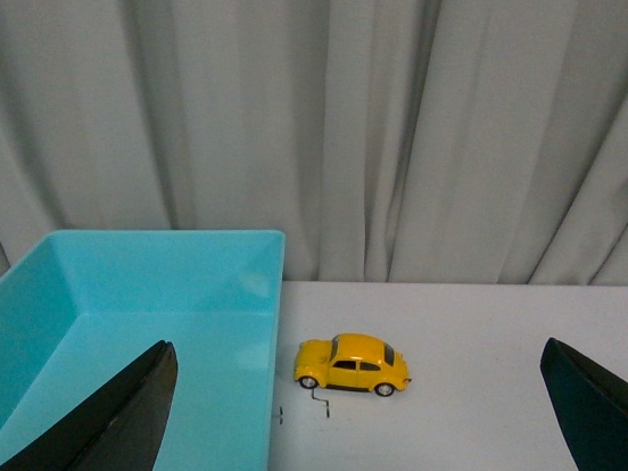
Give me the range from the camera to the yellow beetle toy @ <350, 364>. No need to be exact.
Approx. 39 centimetres.
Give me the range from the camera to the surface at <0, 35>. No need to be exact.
Approx. 41 centimetres.
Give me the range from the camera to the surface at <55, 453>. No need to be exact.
Approx. 6 centimetres.
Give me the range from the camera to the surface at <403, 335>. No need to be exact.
Approx. 48 centimetres.
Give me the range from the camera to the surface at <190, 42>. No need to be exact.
Approx. 40 centimetres.
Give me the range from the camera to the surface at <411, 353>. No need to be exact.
Approx. 45 centimetres.
